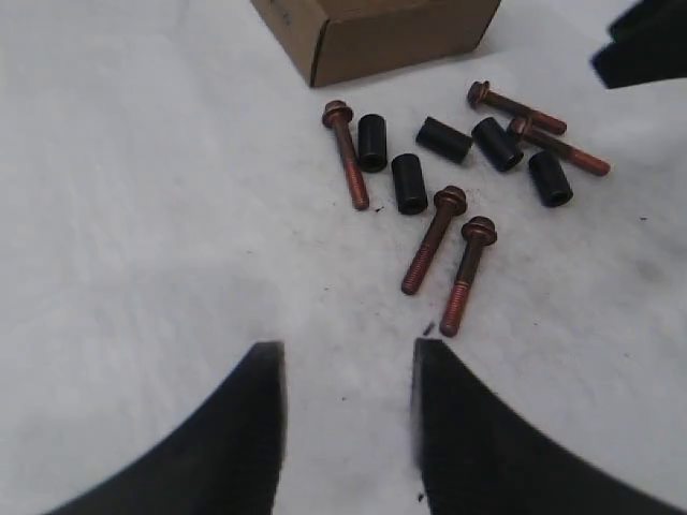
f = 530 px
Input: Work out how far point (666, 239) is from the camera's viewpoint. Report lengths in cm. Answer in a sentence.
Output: Measured from the camera, point (666, 239) is 35.6 cm away.
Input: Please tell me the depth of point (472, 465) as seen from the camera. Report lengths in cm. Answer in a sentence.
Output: Point (472, 465) is at a depth of 7.6 cm.
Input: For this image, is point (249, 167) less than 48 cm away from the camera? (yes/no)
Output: Yes
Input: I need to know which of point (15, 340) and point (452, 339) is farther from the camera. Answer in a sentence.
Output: Of point (15, 340) and point (452, 339), the one farther from the camera is point (452, 339).
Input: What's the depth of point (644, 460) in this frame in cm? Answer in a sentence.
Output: The distance from the camera to point (644, 460) is 26.2 cm.
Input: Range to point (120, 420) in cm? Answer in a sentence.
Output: The camera sees point (120, 420) at a depth of 21.8 cm.
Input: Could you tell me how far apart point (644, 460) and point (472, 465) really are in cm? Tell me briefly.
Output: Straight-line distance, point (644, 460) to point (472, 465): 23.9 cm.
